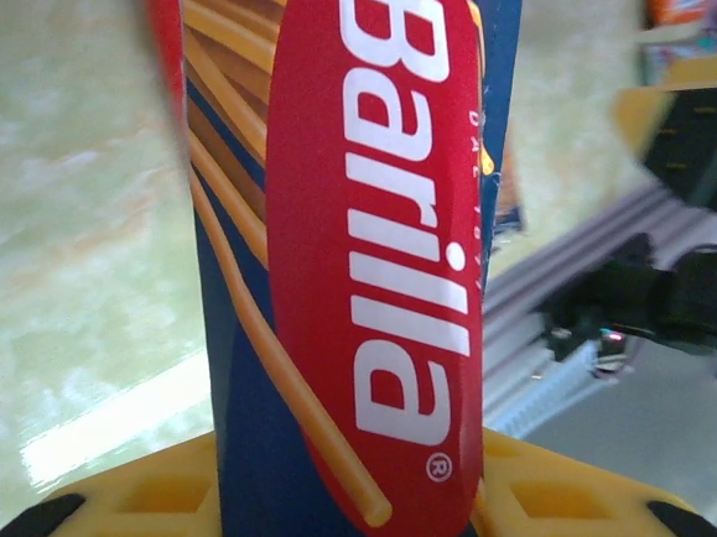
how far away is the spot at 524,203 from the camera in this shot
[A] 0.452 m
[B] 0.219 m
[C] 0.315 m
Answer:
A
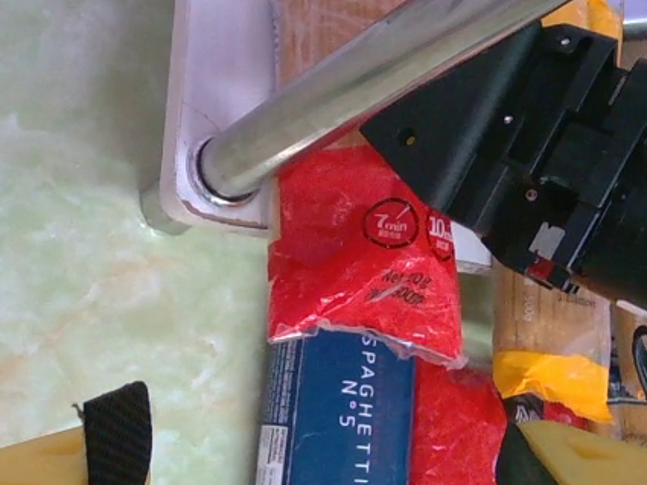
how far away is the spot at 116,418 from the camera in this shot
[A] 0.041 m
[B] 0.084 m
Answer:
B
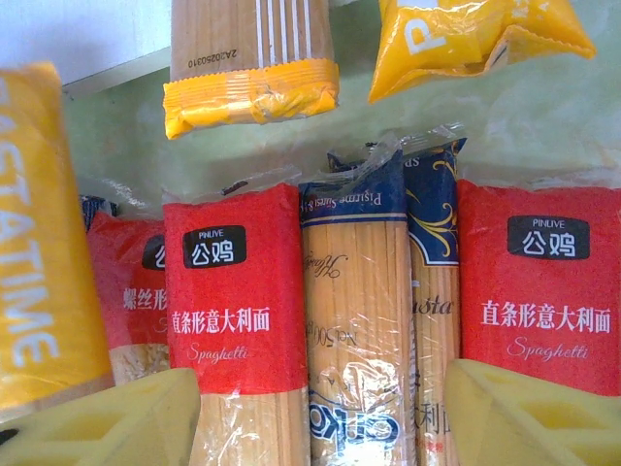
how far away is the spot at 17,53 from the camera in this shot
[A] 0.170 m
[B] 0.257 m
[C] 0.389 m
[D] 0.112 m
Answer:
B
